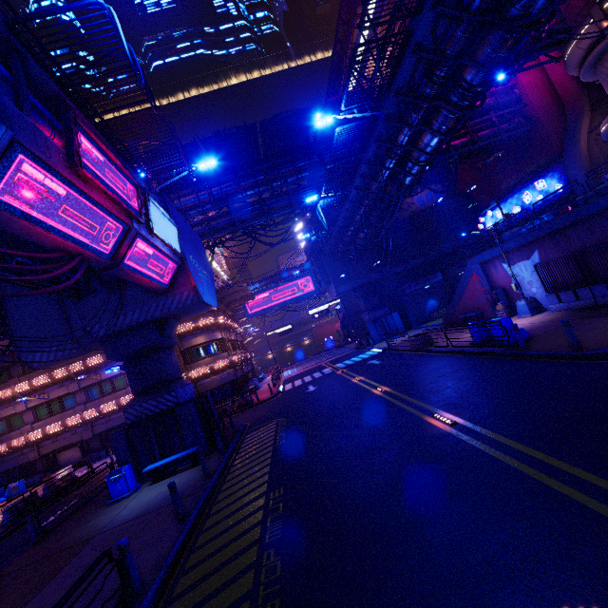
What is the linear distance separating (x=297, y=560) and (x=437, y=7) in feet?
50.7

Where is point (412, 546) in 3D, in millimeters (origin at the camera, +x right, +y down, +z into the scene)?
(1778, 3967, 4969)

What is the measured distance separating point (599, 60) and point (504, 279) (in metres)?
12.6

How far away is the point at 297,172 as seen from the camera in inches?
1032

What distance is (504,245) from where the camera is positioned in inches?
745

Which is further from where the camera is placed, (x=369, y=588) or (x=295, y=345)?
(x=295, y=345)

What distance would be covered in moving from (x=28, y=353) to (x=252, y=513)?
51.5 feet

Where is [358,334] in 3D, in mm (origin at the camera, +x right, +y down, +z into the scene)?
(9973, 5637, 55500)

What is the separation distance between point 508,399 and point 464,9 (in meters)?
12.2

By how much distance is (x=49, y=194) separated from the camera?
24.0ft

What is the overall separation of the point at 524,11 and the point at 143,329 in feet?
64.3

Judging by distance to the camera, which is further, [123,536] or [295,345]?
[295,345]

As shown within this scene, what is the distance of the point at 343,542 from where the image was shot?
5.67 metres

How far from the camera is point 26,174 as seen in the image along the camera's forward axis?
6.60 m

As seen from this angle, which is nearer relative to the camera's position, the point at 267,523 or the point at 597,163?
the point at 267,523

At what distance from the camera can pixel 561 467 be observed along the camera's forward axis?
5422 millimetres

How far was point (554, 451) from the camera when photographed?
233 inches

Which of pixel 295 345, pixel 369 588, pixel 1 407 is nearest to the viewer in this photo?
pixel 369 588

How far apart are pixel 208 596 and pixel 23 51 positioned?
1251cm

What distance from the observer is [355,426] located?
11.6 meters

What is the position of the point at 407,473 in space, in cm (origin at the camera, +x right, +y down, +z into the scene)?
(241, 397, 712)

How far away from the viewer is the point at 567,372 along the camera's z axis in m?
9.12

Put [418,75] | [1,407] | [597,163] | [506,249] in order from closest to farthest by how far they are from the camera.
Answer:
[418,75] → [506,249] → [597,163] → [1,407]
